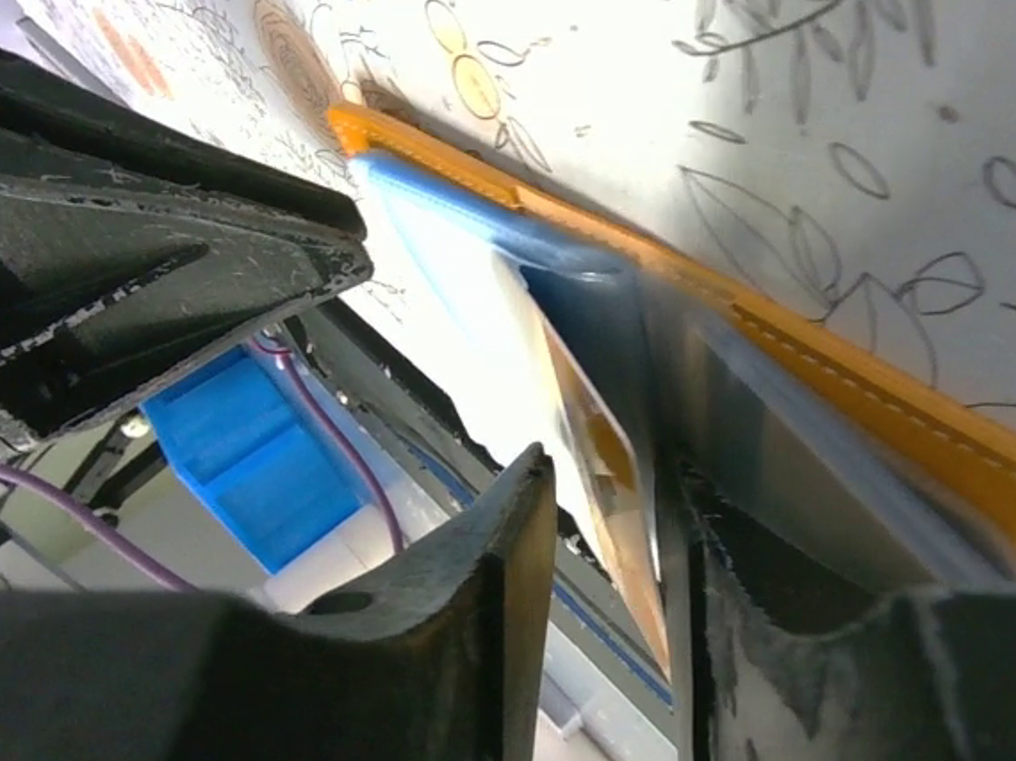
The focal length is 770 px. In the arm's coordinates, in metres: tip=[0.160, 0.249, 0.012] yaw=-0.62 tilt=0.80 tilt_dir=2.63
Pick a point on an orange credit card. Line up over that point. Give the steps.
Orange credit card: at (617, 446)
Going straight down, the gripper lands at: (605, 456)
Error right in the picture: about 0.004 m
Error up in the picture: about 0.009 m
Picture right, in the arm's axes = (cos(yaw), sin(yaw)) = (cos(-0.62), sin(-0.62)) = (0.814, -0.581)
Picture up, in the arm's axes = (-sin(yaw), cos(yaw)) = (0.581, 0.814)
Move = error right * picture right + error up * picture up = 0.004 * (0.814, -0.581) + 0.009 * (0.581, 0.814) = (0.008, 0.005) m
New position = tip + move = (0.160, 0.249) + (0.008, 0.005) = (0.168, 0.254) m
Distance to move = sqrt(0.008^2 + 0.005^2) = 0.009 m
Lined up to begin with (within 0.02 m)? 0.009 < 0.02, so yes
